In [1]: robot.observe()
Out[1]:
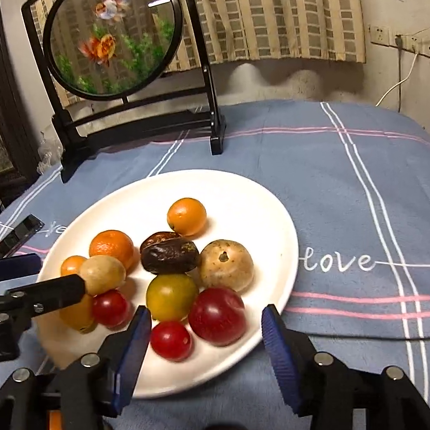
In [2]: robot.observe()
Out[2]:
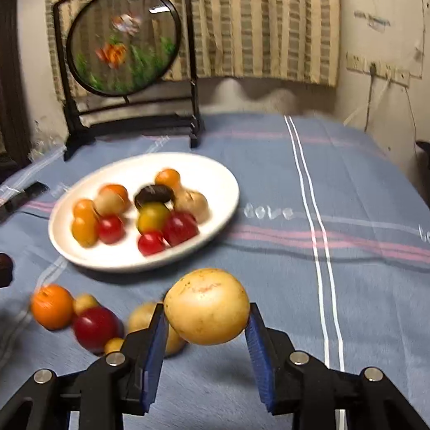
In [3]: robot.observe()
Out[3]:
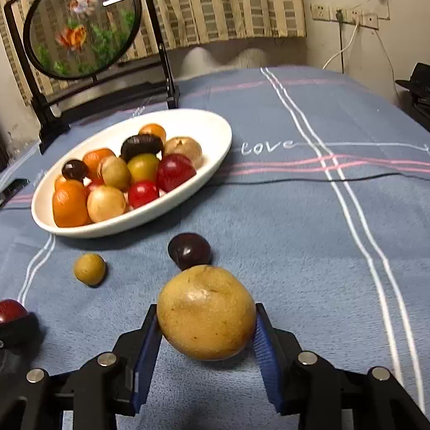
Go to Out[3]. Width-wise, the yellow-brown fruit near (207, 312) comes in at 0.04 m.
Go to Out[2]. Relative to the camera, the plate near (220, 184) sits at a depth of 0.34 m.
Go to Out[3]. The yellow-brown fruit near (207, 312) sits 0.10 m from the camera.
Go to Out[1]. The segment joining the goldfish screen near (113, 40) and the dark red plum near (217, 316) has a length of 0.49 m.
